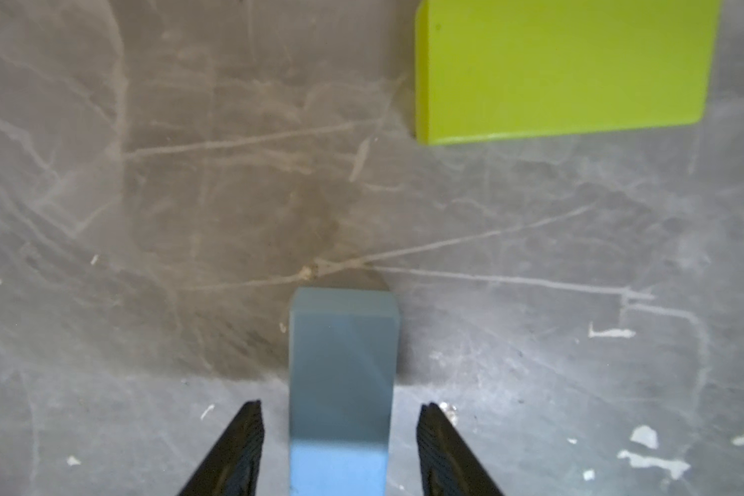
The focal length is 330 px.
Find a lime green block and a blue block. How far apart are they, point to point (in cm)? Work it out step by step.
Lime green block: at (563, 53), depth ≈ 7.3 cm
Blue block: at (343, 323), depth ≈ 8.2 cm
Gap in the image plane ≈ 7.5 cm
Depth gap = 8.2 - 7.3 = 0.9 cm
Straight-line distance = sqrt(gap in the image plane^2 + depth gap^2) = sqrt(7.5^2 + 0.9^2) = 7.6 cm
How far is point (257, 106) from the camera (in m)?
0.090
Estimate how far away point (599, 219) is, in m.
0.095
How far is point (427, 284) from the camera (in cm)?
10.0
